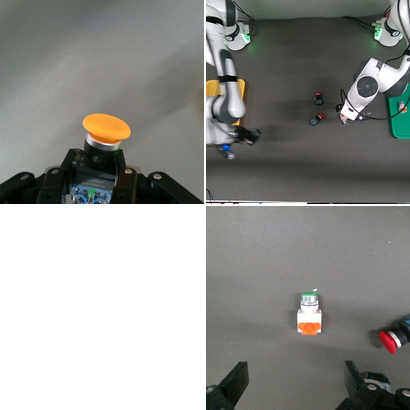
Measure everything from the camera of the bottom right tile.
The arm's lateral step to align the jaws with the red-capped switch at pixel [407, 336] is 17 cm to the right.
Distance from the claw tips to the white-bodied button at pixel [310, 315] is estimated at 10 cm.
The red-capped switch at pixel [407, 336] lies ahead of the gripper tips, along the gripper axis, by 9 cm.
